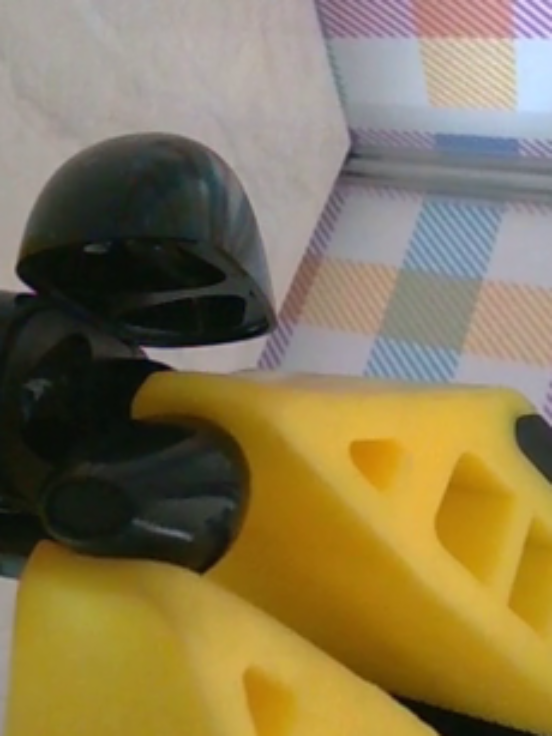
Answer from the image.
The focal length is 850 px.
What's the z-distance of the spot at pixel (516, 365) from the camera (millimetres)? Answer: 822 millimetres.
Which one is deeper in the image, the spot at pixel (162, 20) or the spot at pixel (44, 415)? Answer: The spot at pixel (162, 20).
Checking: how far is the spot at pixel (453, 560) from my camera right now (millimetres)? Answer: 77 millimetres.
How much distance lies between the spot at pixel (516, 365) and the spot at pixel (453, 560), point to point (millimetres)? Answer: 776 millimetres.
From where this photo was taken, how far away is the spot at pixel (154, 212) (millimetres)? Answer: 71 millimetres.
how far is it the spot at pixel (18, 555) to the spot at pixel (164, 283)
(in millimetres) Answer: 29 millimetres.
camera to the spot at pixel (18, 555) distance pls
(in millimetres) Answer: 77 millimetres.
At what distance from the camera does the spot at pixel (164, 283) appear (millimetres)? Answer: 82 millimetres.
